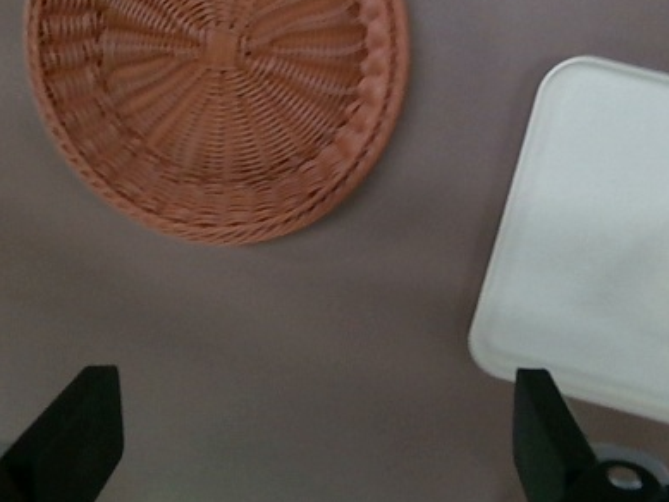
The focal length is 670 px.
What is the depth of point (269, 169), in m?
0.538
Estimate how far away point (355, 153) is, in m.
0.486
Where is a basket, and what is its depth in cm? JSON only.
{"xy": [217, 42], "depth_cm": 52.3}
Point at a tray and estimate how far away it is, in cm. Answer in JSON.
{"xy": [633, 152], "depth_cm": 51.0}
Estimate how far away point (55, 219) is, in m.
0.587
